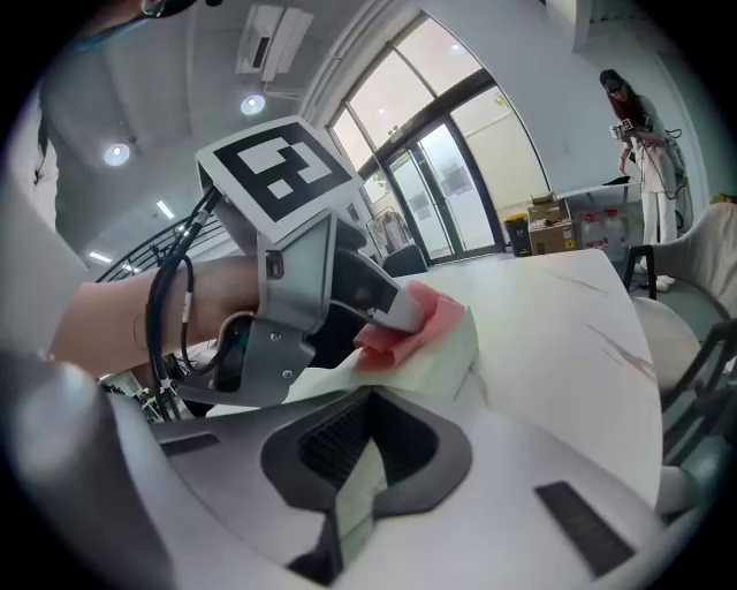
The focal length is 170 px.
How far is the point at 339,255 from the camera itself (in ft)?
0.371

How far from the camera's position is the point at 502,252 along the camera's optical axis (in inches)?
90.49

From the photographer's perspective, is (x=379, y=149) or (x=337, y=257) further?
(x=379, y=149)

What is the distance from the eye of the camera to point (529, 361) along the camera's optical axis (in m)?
0.128

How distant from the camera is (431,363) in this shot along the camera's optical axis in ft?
0.402

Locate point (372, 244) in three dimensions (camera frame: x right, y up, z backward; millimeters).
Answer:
(11, 1262, -3887)

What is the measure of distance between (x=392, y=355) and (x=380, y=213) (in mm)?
3607

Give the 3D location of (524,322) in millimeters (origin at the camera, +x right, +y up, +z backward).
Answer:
(188, -28, -173)

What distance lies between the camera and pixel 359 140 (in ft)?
9.311

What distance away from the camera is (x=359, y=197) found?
3560 mm

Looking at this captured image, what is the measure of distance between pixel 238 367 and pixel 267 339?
3.6 cm

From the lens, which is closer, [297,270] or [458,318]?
[297,270]

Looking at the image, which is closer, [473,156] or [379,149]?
[473,156]

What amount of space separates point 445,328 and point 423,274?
1.393 ft

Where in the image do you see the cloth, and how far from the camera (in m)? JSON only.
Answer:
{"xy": [428, 317], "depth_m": 0.159}

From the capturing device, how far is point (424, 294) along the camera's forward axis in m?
0.165

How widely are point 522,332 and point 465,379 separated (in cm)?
9.1

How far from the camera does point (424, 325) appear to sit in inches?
6.14
